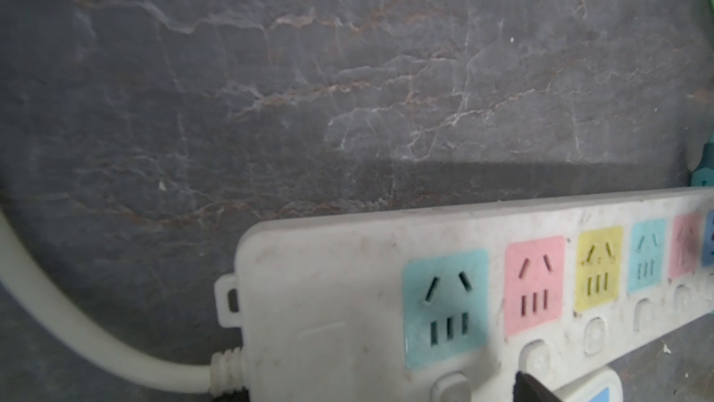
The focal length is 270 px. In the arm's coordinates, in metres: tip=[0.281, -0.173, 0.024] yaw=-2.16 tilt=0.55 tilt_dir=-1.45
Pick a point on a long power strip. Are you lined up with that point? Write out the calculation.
Long power strip: pixel (394, 314)
Spot straight below the gripper: (384, 387)
Error right in the image: about -0.001 m
Error up in the image: about 0.029 m
Image right, in the arm's axes = (cos(yaw), sin(yaw)) = (cos(-2.16), sin(-2.16)) = (-0.556, -0.831)
Image up, in the arm's axes = (-sin(yaw), cos(yaw)) = (0.831, -0.556)
Move = error right * image right + error up * image up = -0.001 * (-0.556, -0.831) + 0.029 * (0.831, -0.556) = (0.025, -0.015) m
Target = tip + move = (0.281, -0.173) + (0.025, -0.015) = (0.306, -0.188) m
Length of the move = sqrt(0.025^2 + (-0.015)^2) = 0.029 m
Lined up (within 0.02 m)? 0.029 >= 0.02, so no
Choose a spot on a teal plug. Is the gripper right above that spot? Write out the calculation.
Teal plug: pixel (705, 177)
Spot straight below the gripper: (384, 387)
Error right in the image: about 0.277 m
Error up in the image: about 0.075 m
Image right, in the arm's axes = (cos(yaw), sin(yaw)) = (cos(-2.16), sin(-2.16)) = (-0.556, -0.831)
Image up, in the arm's axes = (-sin(yaw), cos(yaw)) = (0.831, -0.556)
Move = error right * image right + error up * image up = 0.277 * (-0.556, -0.831) + 0.075 * (0.831, -0.556) = (-0.092, -0.272) m
Target = tip + move = (0.281, -0.173) + (-0.092, -0.272) = (0.189, -0.445) m
Length of the move = sqrt((-0.092)^2 + (-0.272)^2) = 0.287 m
Lined up (within 0.02 m)? 0.287 >= 0.02, so no
